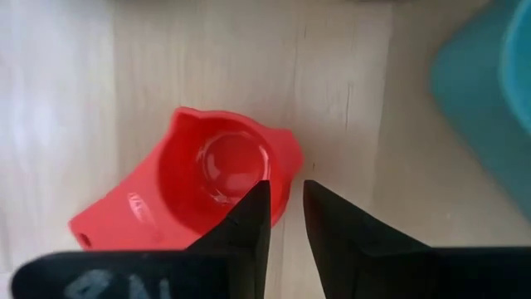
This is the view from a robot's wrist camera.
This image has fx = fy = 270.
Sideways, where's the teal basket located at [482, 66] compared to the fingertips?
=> The horizontal offset in the image from the tool tip to the teal basket located at [482, 66] is 6.1 centimeters right.
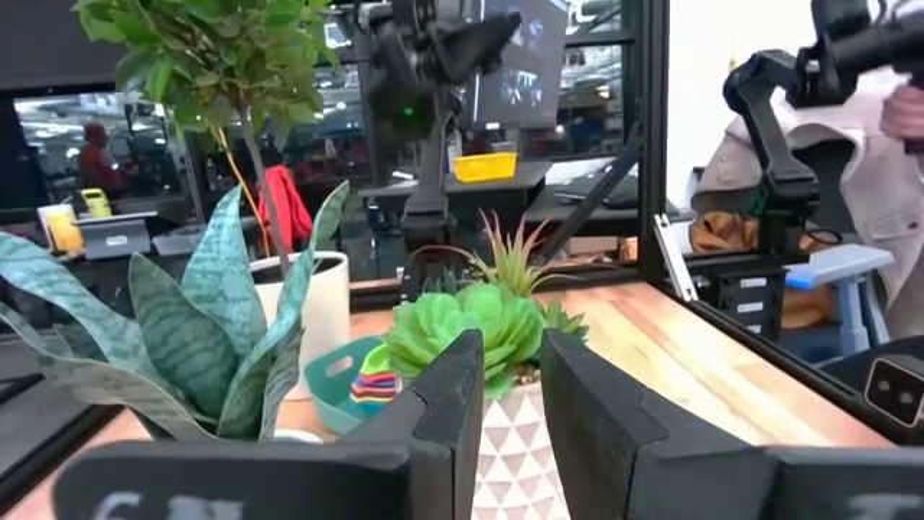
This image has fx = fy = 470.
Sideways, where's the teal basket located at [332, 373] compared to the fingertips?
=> The horizontal offset in the image from the tool tip to the teal basket located at [332, 373] is 14.7 centimeters left.
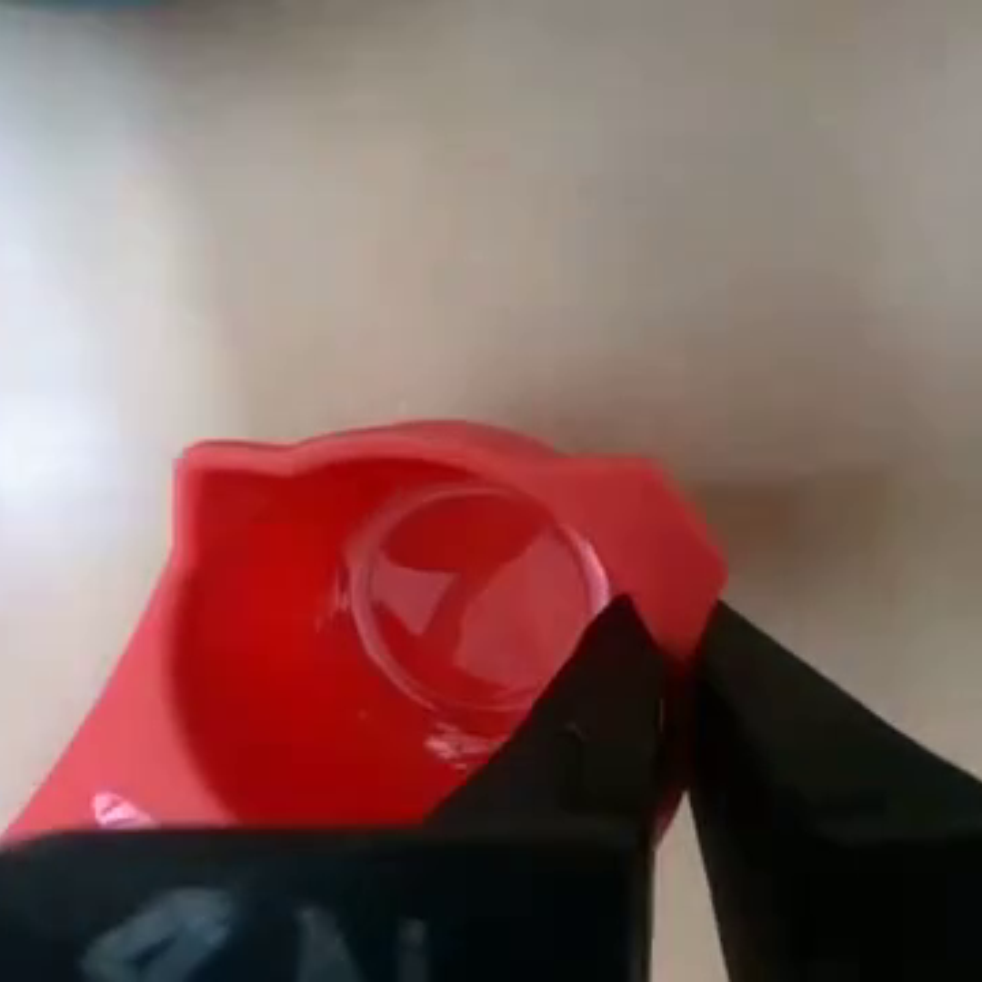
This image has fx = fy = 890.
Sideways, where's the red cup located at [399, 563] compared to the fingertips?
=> The horizontal offset in the image from the tool tip to the red cup located at [399, 563] is 3.6 centimeters left.
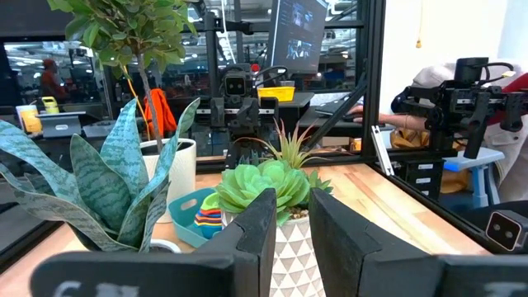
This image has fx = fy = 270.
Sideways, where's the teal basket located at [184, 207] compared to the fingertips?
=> The horizontal offset in the image from the tool tip to the teal basket located at [184, 207] is 15.7 centimeters left.
